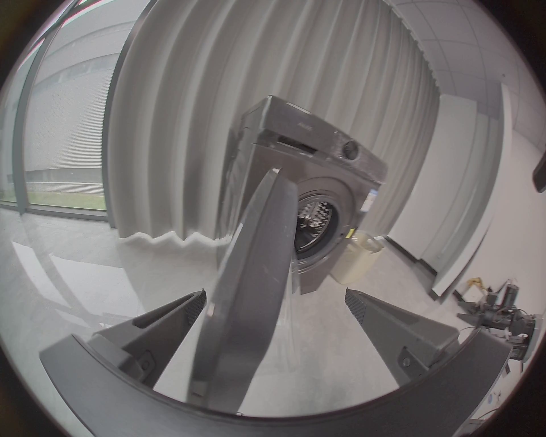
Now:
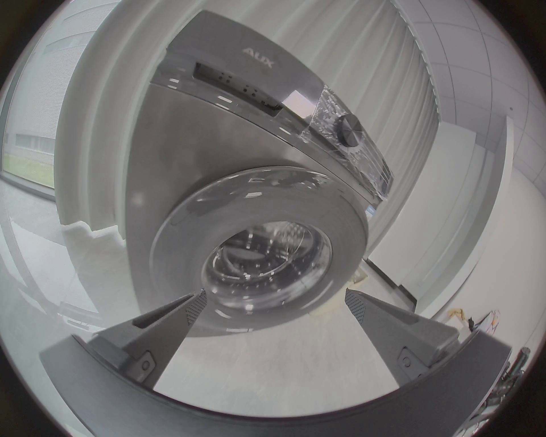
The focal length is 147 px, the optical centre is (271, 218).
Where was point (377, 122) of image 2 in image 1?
[378, 113]
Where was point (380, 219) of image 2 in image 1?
[394, 197]
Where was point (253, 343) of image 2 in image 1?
[299, 304]
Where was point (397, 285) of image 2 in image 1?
[418, 259]
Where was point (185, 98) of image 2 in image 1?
[274, 152]
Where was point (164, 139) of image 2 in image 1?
[265, 172]
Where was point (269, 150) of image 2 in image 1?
[311, 170]
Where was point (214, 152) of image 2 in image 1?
[287, 176]
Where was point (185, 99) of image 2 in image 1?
[274, 152]
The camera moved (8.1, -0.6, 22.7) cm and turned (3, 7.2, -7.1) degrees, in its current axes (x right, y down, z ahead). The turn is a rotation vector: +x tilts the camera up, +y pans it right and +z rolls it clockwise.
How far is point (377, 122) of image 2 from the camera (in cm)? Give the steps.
Match in image 1: (378, 113)
Lens distortion: too large to triangulate
Depth by eye ≈ 83.5 cm
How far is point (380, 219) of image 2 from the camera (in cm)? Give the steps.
Match in image 1: (394, 197)
Lens distortion: too large to triangulate
Depth by eye ≈ 162.1 cm
